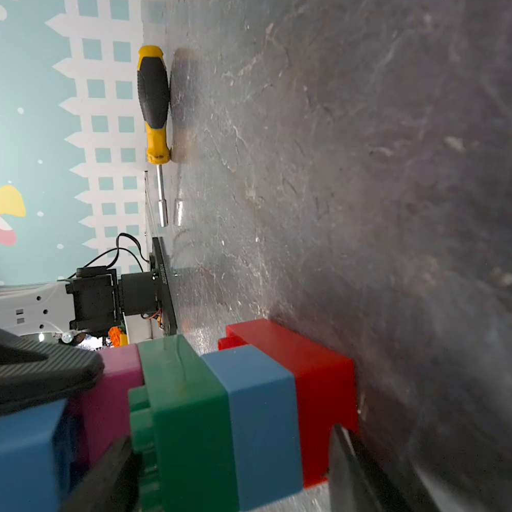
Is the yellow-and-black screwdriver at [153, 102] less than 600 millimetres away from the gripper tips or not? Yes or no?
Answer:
yes
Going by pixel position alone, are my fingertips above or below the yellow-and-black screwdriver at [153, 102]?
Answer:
below
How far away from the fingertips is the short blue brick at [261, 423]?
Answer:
14 millimetres
